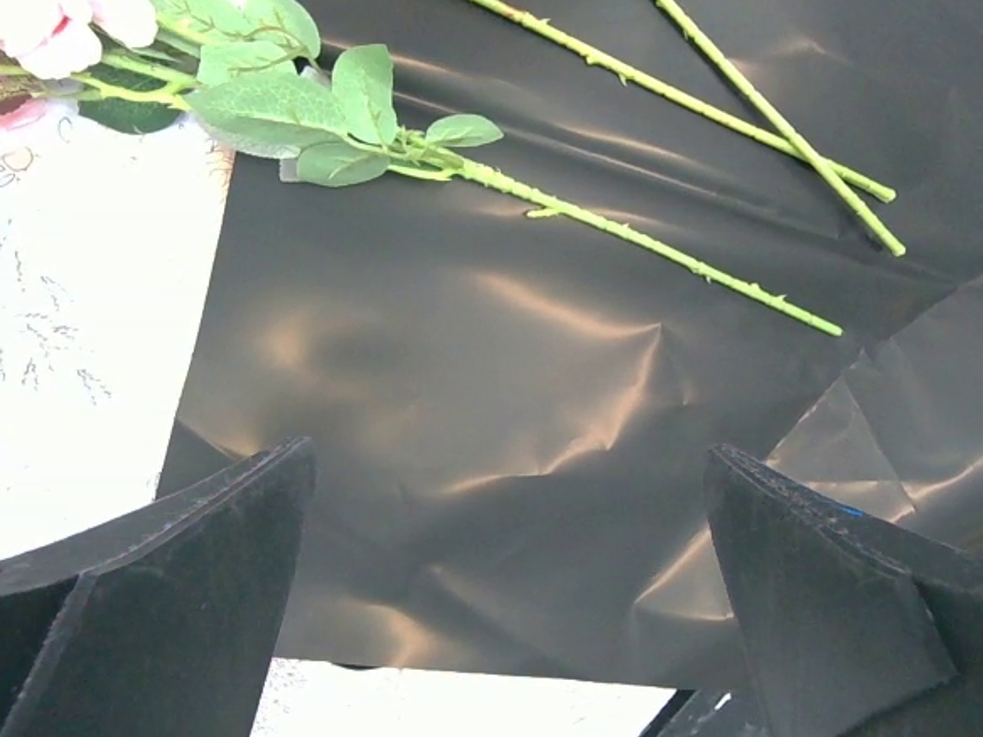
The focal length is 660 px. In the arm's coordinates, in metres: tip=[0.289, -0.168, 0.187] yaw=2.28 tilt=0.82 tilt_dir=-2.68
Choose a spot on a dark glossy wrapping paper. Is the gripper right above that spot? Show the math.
Dark glossy wrapping paper: at (513, 387)
Spot straight below the gripper: (422, 383)
Gap right in the picture ≈ 0.043 m
Gap up in the picture ≈ -0.003 m
Picture right, in the arm's axes = (cos(yaw), sin(yaw)) = (cos(2.28), sin(2.28)) = (-0.651, 0.759)
Picture up, in the arm's axes = (-sin(yaw), cos(yaw)) = (-0.759, -0.651)
Move = gap right × picture right + gap up × picture up = 0.043 × (-0.651, 0.759) + (-0.003) × (-0.759, -0.651) = (-0.026, 0.035) m
Goal = tip + move = (0.289, -0.168) + (-0.026, 0.035) = (0.263, -0.133) m
Distance to move = √((-0.026)² + 0.035²) = 0.044 m
Lined up (within 0.02 m)? 0.044 ≥ 0.02, so no
